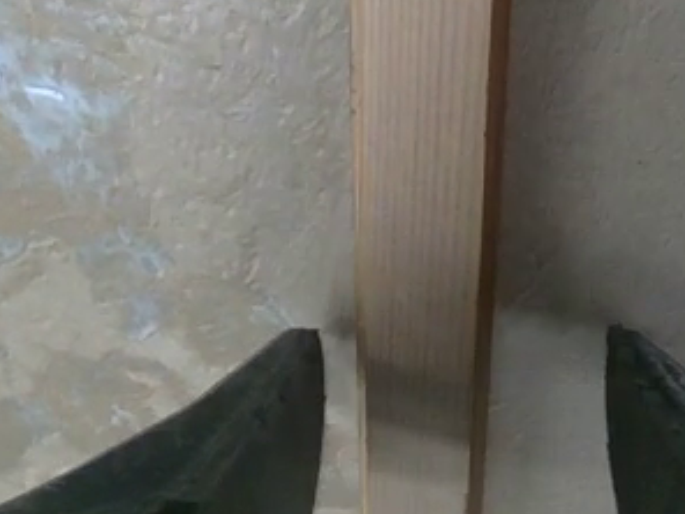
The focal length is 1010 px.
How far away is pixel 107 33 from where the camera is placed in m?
0.142

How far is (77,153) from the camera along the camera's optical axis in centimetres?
15.5

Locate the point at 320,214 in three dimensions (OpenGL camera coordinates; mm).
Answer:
(-3, 6, -149)

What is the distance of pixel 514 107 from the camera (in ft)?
0.432

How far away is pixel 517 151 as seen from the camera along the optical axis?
13.5cm

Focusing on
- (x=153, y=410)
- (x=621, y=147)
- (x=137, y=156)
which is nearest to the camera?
(x=621, y=147)

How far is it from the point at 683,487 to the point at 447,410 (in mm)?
57

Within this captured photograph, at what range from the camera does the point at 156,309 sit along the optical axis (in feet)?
0.552

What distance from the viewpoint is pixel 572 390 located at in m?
0.155

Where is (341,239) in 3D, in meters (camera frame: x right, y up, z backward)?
(0.000, 0.003, -0.151)

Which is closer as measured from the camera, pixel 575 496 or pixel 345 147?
pixel 345 147

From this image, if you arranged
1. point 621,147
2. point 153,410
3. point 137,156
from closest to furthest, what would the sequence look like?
1. point 621,147
2. point 137,156
3. point 153,410

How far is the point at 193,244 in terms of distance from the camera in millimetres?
159

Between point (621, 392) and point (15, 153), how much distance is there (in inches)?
3.78

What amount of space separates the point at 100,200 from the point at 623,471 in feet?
0.284

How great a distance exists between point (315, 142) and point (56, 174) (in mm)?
42

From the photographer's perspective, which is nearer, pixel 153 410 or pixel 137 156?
pixel 137 156

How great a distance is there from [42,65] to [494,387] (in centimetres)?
8.2

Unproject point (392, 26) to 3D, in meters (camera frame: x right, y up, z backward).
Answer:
(0.006, 0.027, -0.118)

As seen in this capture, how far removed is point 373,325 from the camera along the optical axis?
143 millimetres

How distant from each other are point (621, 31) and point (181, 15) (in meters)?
0.059

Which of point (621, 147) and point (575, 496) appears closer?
point (621, 147)

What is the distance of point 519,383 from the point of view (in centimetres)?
15.7
